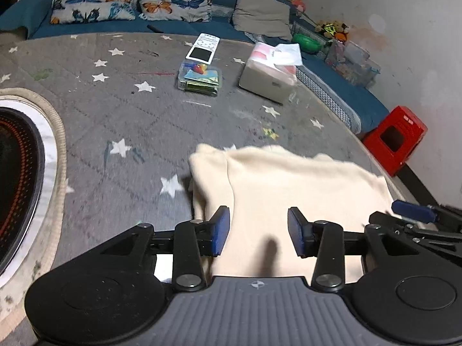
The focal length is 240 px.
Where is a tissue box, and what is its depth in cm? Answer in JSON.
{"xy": [265, 79], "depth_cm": 37.5}
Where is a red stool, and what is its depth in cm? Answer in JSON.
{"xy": [394, 140], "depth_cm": 153.8}
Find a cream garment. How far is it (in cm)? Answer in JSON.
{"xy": [267, 180], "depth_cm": 22.8}
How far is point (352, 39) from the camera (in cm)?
199.2
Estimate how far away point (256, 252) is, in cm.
16.5
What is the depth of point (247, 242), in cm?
16.9
